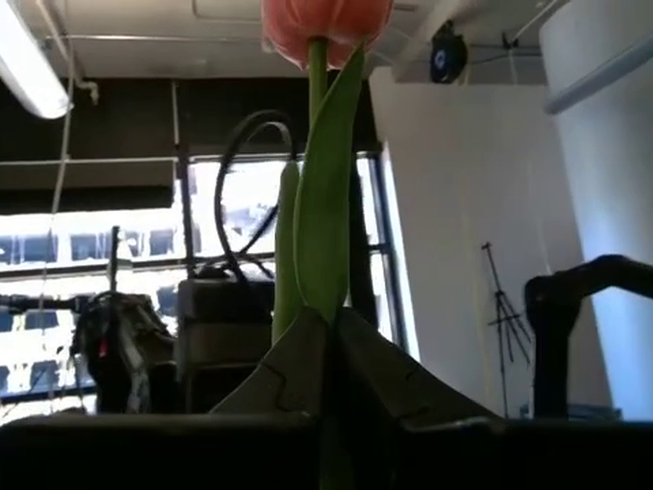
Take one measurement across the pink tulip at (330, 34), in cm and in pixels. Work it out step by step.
True size ≈ 3.2 cm
Opposite edges: (265, 34), (378, 34)
Size in the image = 378 - 265 = 113 px
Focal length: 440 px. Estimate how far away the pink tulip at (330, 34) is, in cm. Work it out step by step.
Distance = focal length · true size / size in the image = 440 · 3.2 / 113 = 12.5 cm
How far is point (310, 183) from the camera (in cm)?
10.5
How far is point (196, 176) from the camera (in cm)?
293.4
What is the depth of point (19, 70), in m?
1.97
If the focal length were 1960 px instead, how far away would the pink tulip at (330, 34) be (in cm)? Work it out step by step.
Distance = focal length · true size / size in the image = 1960 · 3.2 / 113 = 55.5 cm
